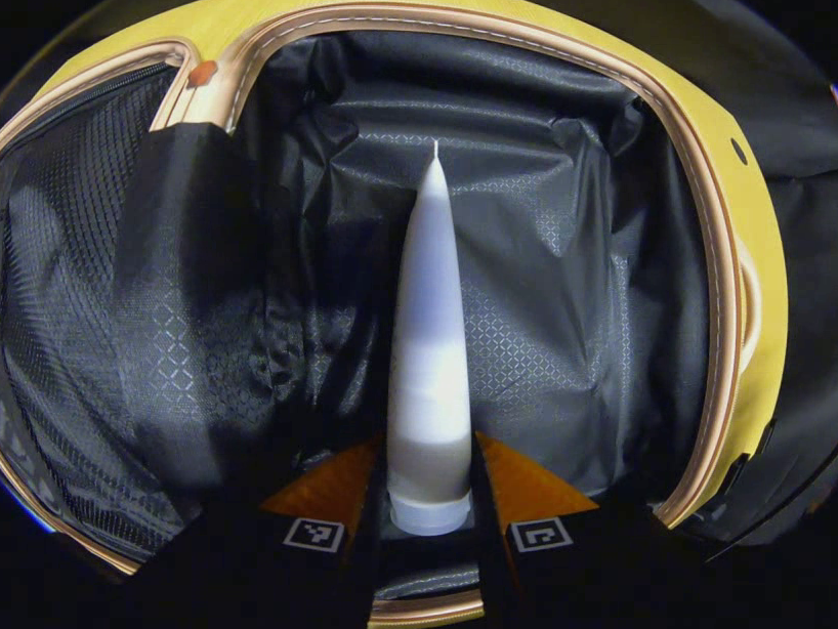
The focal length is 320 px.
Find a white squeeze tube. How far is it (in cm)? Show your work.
Location: (429, 339)
Endpoints: (392, 339), (465, 339)
Apparent size = 465 − 392 = 73 px
Real size ≈ 2.7 cm
Distance = focal length × real size ÷ apparent size = 320 × 2.7 ÷ 73 = 11.8 cm
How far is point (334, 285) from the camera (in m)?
0.15
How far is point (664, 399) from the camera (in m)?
0.17
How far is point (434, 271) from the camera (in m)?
0.12
